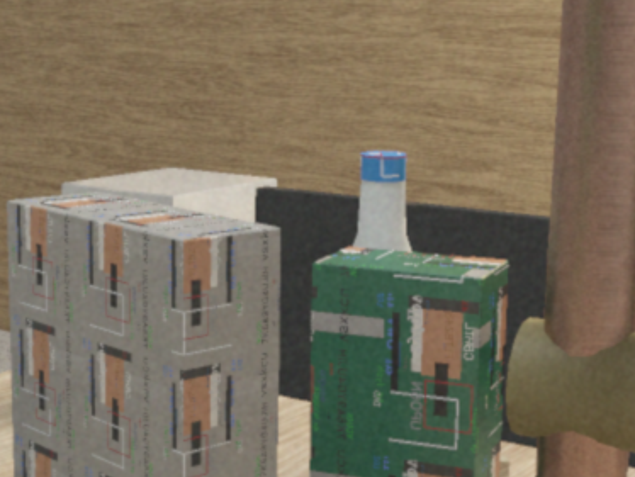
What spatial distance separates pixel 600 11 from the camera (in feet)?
2.34

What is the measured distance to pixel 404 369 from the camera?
78.9 cm

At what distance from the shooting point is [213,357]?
0.65 meters

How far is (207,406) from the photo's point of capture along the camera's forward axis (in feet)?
2.13

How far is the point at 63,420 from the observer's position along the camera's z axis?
2.359ft

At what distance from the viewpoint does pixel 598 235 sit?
28.64 inches

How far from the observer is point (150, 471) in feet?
2.18
